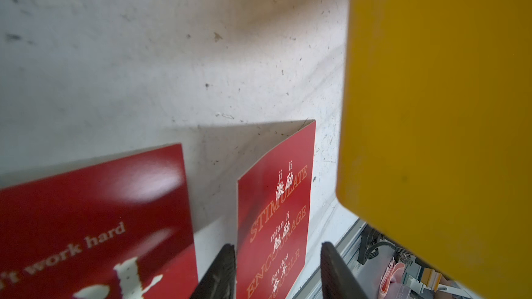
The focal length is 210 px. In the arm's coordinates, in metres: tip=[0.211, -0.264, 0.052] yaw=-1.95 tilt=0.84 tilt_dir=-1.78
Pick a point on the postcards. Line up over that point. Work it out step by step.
Postcards: at (274, 220)
Where the gripper would land: (234, 219)
Gap right in the image ≈ 0.033 m
Gap up in the image ≈ -0.023 m
Image right, in the arm's axes = (cos(yaw), sin(yaw)) = (cos(-1.95), sin(-1.95)) = (-0.370, -0.929)
Image up, in the arm's axes = (-sin(yaw), cos(yaw)) = (0.929, -0.370)
Move = gap right × image right + gap up × image up = 0.033 × (-0.370, -0.929) + (-0.023) × (0.929, -0.370) = (-0.034, -0.022) m
New position = tip + move = (0.211, -0.264) + (-0.034, -0.022) = (0.177, -0.286) m
Distance to move = √((-0.034)² + (-0.022)²) = 0.040 m
Lined up to begin with (within 0.02 m)? 0.040 ≥ 0.02, so no
